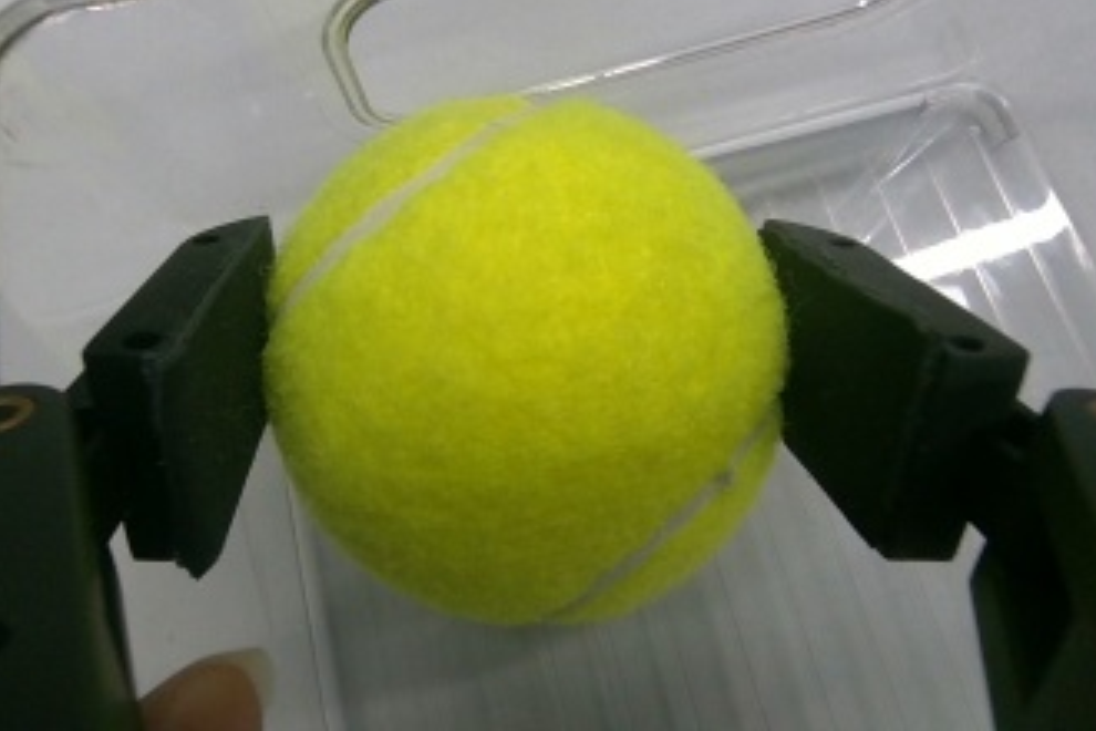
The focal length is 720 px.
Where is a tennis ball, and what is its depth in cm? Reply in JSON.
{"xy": [523, 357], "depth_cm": 7.9}
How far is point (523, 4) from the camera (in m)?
0.15
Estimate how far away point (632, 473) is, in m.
0.08
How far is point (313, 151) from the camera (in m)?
0.16
